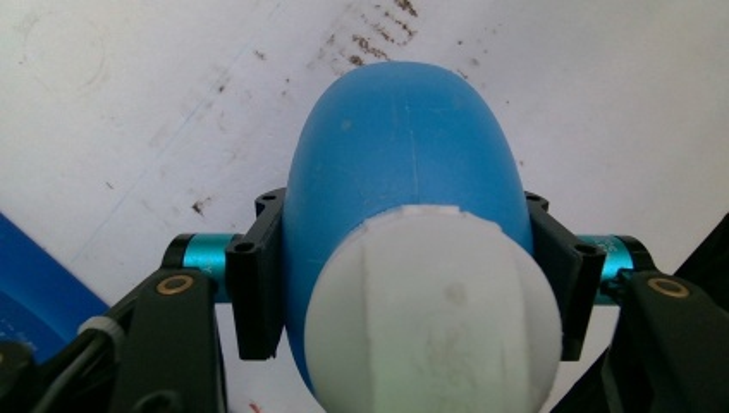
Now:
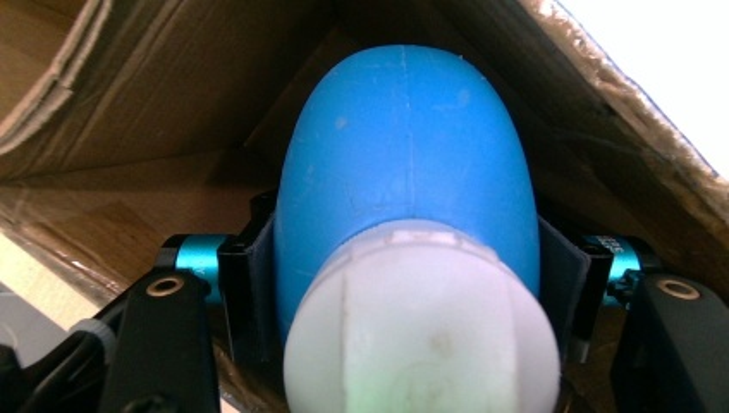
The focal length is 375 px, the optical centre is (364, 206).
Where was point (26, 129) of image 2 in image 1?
out of view
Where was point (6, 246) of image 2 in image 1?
out of view
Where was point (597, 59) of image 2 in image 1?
moved
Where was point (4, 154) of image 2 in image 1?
out of view
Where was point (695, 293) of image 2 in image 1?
on the gripper
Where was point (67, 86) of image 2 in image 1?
out of view
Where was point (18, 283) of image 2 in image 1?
out of view
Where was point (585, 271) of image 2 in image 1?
on the gripper
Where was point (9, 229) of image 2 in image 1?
out of view
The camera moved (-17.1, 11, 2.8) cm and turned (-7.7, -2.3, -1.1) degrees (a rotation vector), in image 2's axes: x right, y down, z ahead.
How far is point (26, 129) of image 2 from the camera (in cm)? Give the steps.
Same point in image 1: out of view, so can't triangulate
Depth by eye ≈ 6.9 cm
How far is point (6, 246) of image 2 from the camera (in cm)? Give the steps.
Same point in image 1: out of view, so can't triangulate
Depth by eye ≈ 27.5 cm
